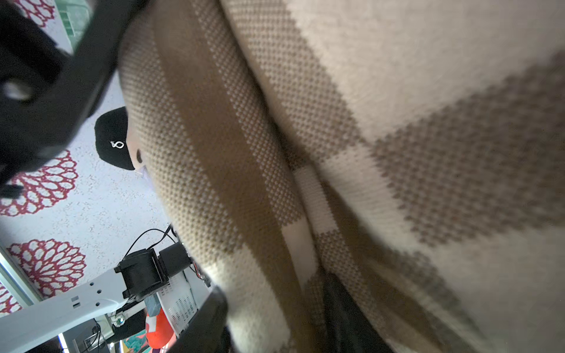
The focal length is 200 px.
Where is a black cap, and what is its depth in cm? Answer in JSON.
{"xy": [110, 126], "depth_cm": 37.0}
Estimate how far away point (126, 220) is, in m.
0.655
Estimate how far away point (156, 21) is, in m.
0.064
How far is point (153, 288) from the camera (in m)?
0.399
